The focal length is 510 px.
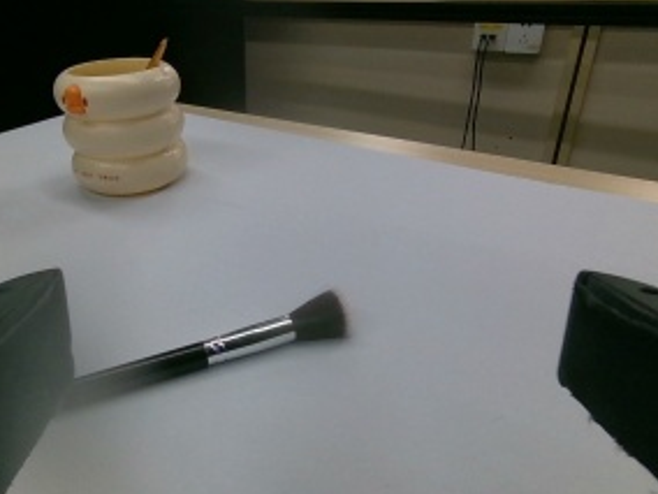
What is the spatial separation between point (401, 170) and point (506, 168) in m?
0.121

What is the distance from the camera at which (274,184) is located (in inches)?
17.05

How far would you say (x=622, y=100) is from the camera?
136.3cm

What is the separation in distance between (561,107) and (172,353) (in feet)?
4.716

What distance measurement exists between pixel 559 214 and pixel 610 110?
1186mm

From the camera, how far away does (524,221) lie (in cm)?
37.5

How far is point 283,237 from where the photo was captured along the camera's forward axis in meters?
0.352

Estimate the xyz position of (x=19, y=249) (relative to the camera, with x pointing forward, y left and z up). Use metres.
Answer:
(0.333, 0.219, -0.002)

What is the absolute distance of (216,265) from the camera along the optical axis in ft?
1.046

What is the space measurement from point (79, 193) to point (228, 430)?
0.986ft

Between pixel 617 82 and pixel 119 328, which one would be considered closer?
pixel 119 328

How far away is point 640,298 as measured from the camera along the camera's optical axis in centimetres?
7.6

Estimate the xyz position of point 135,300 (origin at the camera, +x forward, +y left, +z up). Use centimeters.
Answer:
(28.4, 11.4, -3.1)

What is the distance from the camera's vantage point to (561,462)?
200mm

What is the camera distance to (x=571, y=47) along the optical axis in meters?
1.354

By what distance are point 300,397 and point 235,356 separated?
41 mm

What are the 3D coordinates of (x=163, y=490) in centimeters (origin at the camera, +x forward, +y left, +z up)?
(18.2, 6.2, -9.2)

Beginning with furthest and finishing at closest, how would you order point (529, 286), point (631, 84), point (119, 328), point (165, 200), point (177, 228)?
point (631, 84) > point (165, 200) > point (177, 228) > point (529, 286) > point (119, 328)

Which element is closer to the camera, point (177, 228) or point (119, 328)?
point (119, 328)

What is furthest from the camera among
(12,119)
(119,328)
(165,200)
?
(12,119)

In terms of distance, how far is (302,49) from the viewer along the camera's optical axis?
1707mm

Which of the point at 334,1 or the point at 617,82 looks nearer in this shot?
the point at 334,1

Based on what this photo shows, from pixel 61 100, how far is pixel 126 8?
0.909m
